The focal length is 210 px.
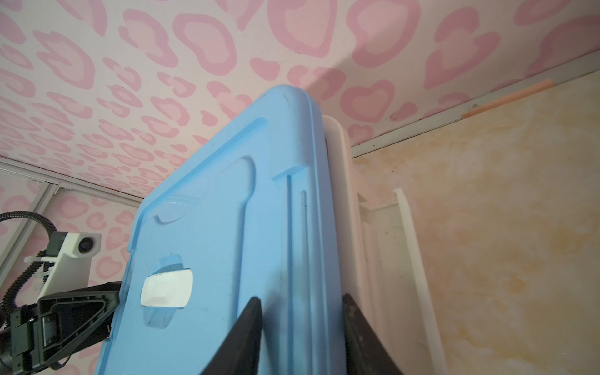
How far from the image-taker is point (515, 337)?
0.560 ft

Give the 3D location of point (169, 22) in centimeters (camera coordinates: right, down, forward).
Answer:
(-14.4, -17.4, 23.5)

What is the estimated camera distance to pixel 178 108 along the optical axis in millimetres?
357

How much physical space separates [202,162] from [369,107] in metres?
0.234

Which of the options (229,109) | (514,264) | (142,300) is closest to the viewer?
(514,264)

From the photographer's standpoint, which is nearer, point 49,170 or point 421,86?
point 421,86

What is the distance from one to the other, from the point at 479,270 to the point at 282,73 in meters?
0.296

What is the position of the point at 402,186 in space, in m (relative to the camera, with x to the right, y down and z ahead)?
(0.137, -0.002, 0.276)

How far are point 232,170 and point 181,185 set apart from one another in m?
0.118

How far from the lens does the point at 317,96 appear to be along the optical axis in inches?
11.70

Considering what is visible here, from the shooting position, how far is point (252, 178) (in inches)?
5.48

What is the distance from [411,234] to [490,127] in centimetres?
21.5

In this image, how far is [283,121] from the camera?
0.395ft

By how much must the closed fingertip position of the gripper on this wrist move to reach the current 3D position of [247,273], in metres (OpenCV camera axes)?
(-0.028, -0.004, 0.027)

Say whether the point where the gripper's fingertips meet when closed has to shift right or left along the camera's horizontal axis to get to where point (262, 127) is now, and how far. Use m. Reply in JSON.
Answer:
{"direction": "left", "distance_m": 0.024}

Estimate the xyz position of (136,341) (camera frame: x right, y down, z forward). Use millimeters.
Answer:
(-166, 147, 215)

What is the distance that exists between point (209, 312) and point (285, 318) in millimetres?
81

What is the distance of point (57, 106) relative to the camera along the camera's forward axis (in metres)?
0.393

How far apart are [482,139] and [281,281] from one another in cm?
26.8

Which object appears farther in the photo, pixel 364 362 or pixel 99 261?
pixel 99 261

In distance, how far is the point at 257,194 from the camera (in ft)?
0.439

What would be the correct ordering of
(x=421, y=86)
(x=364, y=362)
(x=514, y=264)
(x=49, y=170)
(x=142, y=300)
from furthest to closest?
(x=49, y=170), (x=421, y=86), (x=142, y=300), (x=514, y=264), (x=364, y=362)

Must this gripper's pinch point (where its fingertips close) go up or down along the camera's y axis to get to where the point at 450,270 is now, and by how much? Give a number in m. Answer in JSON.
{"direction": "down", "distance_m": 0.028}

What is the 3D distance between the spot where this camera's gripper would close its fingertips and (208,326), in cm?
7.8

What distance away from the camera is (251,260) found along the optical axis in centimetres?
12.2

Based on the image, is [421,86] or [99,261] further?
[99,261]

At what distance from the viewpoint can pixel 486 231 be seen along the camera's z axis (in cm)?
20.4
